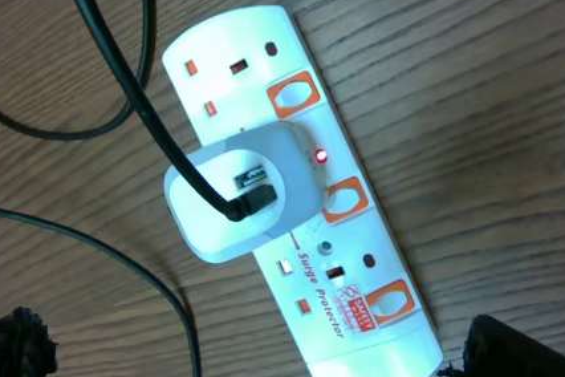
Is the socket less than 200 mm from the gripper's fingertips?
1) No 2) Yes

2

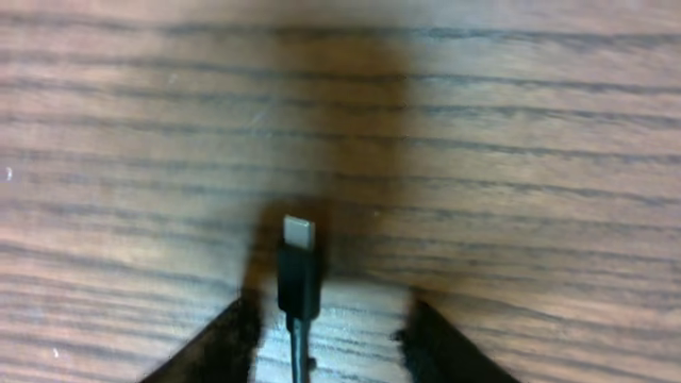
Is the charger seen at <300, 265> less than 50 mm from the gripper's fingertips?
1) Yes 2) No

1

